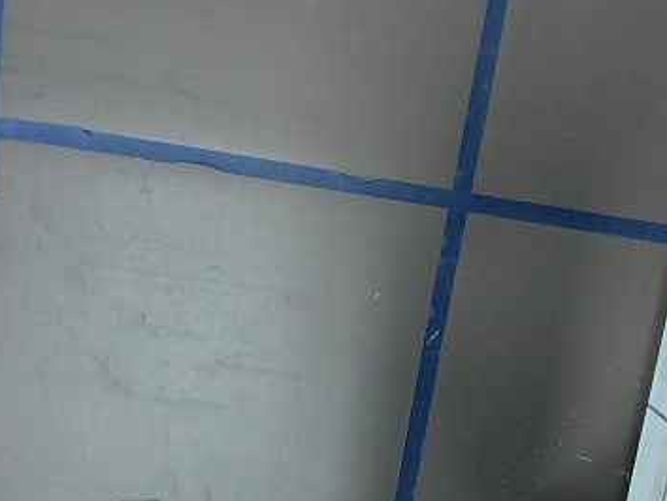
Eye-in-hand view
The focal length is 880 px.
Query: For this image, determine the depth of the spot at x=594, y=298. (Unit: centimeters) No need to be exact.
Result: 45
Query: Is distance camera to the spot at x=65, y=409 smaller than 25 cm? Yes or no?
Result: no
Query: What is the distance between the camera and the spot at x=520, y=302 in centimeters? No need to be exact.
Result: 45
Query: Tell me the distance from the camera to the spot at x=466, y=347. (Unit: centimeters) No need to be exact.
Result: 45
